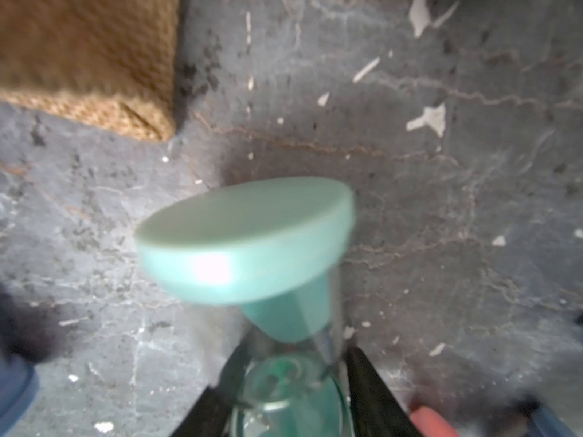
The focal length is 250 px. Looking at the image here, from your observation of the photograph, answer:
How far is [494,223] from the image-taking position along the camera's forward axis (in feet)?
0.252

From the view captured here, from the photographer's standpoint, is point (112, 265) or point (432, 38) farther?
point (112, 265)

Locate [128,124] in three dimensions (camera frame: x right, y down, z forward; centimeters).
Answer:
(-4.0, -2.2, 6.2)

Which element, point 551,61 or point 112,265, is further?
point 112,265

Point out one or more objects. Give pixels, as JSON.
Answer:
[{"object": "mint-green hourglass", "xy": [246, 243]}]

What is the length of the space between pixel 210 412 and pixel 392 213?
0.073 metres

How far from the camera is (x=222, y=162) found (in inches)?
2.85

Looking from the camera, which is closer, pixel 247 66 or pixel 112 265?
pixel 247 66

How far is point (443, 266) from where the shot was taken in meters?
0.082

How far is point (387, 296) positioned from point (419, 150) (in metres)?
0.048

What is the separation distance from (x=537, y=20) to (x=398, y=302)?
3.28 inches

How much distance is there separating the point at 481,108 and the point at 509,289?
0.200 feet

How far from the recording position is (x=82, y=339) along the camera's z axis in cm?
9.5

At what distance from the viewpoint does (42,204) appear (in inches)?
3.07

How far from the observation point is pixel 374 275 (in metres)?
0.084

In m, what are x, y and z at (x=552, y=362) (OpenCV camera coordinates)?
(0.106, 0.054, 0.094)

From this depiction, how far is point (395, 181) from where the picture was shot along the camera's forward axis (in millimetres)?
73

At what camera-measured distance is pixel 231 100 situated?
0.220ft
